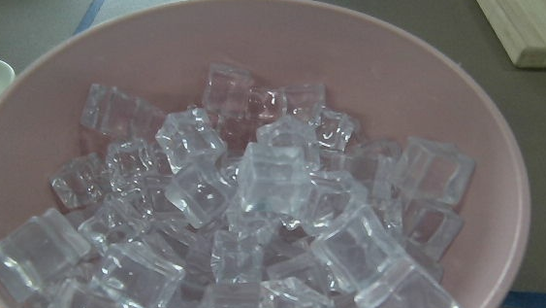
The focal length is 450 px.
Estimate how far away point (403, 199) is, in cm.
19.7
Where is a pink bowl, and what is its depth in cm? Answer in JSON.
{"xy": [383, 76], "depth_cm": 21.0}
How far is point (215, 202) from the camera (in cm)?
20.0
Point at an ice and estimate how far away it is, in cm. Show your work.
Location: (45, 248)
Edges: (1, 280), (72, 226)
Size in the image = √((72 - 1)² + (280 - 226)²) = 89 px
Physical size ≈ 2.9 cm
Distance = focal length × physical size / size in the image = 450 × 2.9 / 89 = 14.7 cm
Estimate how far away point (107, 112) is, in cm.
21.2
